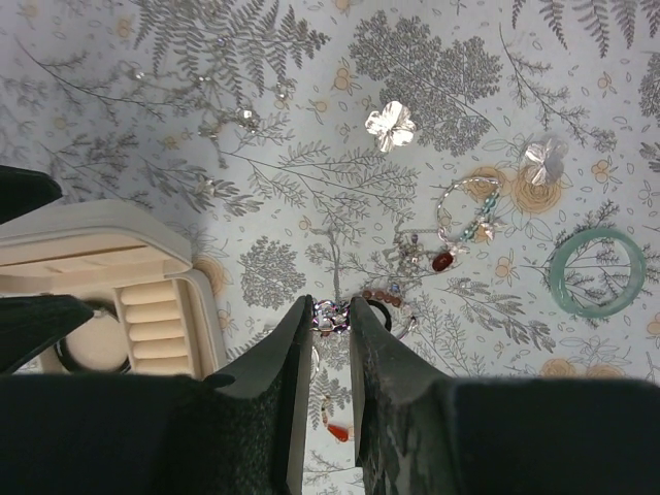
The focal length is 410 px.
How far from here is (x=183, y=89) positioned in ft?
1.08

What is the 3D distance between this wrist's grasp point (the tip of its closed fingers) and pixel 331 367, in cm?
22.5

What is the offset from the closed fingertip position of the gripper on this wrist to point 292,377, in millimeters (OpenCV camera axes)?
(-7, 6, -70)

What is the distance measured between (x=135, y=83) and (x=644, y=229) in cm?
43.3

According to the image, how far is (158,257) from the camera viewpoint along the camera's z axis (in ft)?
1.03

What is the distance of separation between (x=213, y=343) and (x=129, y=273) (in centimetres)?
8.9

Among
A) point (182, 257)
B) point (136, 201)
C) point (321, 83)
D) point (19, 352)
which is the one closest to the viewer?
point (19, 352)

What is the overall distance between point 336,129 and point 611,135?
0.22 m

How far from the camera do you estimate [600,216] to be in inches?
12.81

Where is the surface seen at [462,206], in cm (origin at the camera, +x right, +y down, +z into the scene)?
(10.5, -3.7, 33.0)

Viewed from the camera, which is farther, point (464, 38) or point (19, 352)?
point (464, 38)

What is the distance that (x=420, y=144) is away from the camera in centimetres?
32.5

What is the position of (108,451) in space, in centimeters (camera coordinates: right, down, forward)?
(-1.7, 1.5, 3.0)

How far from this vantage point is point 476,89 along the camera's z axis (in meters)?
0.32

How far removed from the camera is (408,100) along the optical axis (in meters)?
0.32

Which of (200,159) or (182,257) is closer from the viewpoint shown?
(182,257)

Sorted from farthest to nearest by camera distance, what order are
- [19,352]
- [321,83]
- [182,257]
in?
[321,83] → [182,257] → [19,352]

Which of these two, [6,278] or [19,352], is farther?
[6,278]

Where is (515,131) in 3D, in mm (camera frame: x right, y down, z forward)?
(144, -96, 319)

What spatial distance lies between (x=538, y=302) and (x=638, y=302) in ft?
0.27

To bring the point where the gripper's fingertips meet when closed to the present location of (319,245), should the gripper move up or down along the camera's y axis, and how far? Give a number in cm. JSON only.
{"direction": "up", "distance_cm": 2.4}

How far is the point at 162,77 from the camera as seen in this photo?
32.8 centimetres

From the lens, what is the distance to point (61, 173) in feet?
1.13

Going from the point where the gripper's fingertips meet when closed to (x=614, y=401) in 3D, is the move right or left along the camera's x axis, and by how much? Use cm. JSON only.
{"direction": "right", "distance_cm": 2.4}

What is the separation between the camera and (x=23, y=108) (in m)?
0.34

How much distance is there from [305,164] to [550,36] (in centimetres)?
21.3

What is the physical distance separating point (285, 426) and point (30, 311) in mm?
106
